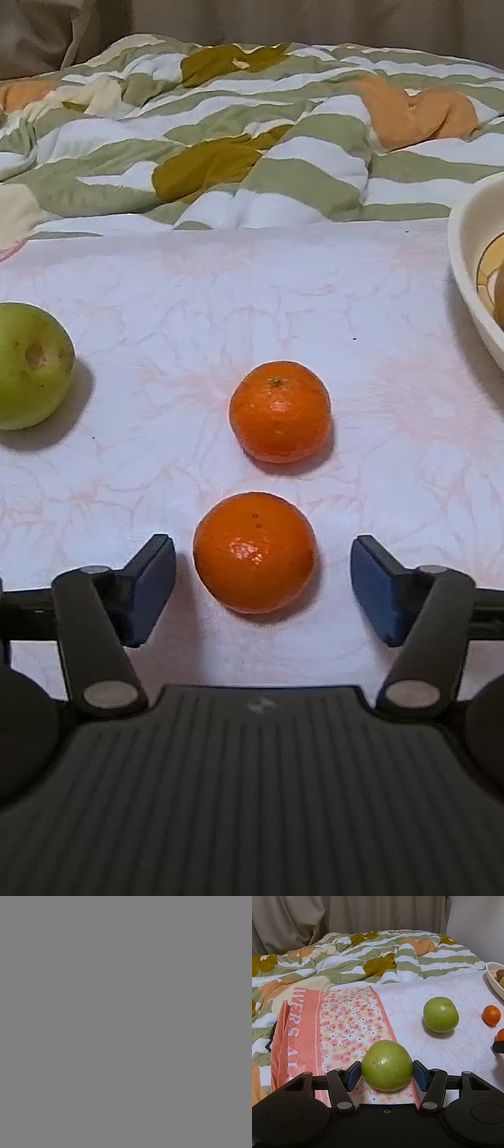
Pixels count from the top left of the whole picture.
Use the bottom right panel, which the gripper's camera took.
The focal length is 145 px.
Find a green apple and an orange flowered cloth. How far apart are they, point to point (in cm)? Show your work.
Green apple: pixel (387, 1067), depth ≈ 12.7 cm
Orange flowered cloth: pixel (340, 1020), depth ≈ 22.2 cm
Difference in the image plane ≈ 8.9 cm
Depth difference = 22.2 - 12.7 = 9.5 cm
Distance = √(difference in the image plane² + depth difference²) = √(8.9² + 9.5²) = 13.0 cm
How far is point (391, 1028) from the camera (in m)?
0.212
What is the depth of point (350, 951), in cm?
76.1
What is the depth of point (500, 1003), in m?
0.249
